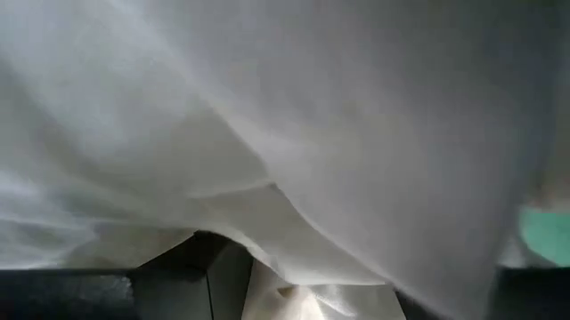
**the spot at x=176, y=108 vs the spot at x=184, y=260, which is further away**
Probably the spot at x=176, y=108.

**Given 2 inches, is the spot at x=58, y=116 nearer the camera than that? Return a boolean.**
false

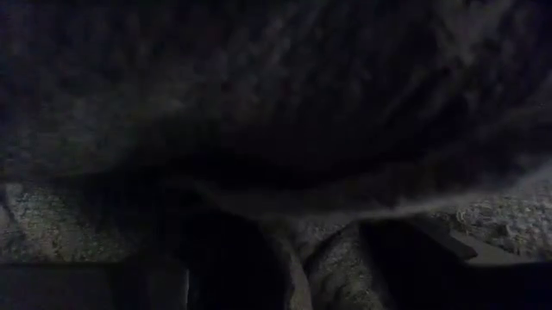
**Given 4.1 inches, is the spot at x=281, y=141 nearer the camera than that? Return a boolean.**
true

